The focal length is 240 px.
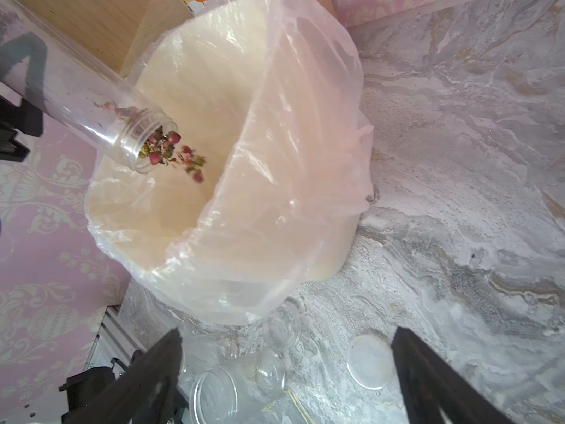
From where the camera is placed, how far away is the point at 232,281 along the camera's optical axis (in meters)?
0.15

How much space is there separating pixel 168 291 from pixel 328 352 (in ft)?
0.87

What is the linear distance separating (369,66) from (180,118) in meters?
0.34

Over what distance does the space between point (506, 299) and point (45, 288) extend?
0.88 m

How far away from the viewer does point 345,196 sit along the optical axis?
0.18 metres

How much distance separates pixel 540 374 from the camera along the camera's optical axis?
0.731 feet

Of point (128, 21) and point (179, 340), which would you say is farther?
point (128, 21)

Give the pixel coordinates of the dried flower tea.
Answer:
(166,147)

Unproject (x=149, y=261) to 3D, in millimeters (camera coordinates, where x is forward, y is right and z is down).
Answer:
(151, -84, 29)

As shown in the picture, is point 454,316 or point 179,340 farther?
point 454,316

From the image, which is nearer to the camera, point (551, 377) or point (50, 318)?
point (551, 377)

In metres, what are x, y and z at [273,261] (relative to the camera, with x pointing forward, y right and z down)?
(0.156, -0.005, 0.030)

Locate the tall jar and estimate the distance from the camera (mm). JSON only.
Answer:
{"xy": [67, 91], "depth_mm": 191}

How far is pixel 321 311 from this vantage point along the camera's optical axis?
353mm

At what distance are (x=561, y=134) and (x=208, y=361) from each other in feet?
1.94

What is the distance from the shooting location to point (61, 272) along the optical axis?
598 millimetres

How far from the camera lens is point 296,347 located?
35.9 centimetres

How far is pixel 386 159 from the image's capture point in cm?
35.9

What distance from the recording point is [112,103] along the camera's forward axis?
197 mm
